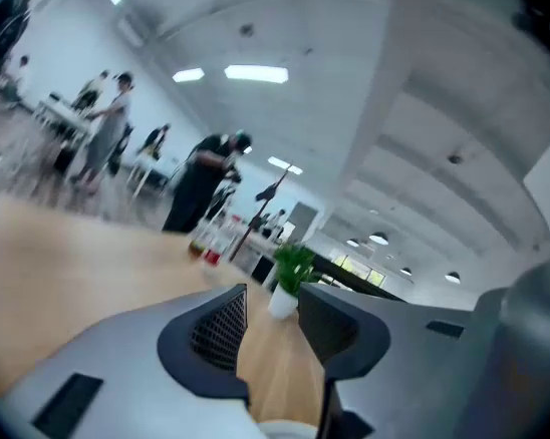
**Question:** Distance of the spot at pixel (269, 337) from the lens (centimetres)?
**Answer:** 34.2 cm

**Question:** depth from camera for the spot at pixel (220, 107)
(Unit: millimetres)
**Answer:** 4534 mm

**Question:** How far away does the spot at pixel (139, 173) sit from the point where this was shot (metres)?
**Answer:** 3.252 m

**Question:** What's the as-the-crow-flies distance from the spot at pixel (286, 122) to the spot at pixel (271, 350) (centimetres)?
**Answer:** 459.5 cm

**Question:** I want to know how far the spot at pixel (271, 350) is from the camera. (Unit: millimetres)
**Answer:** 298 mm

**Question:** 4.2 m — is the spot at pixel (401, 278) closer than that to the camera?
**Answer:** No

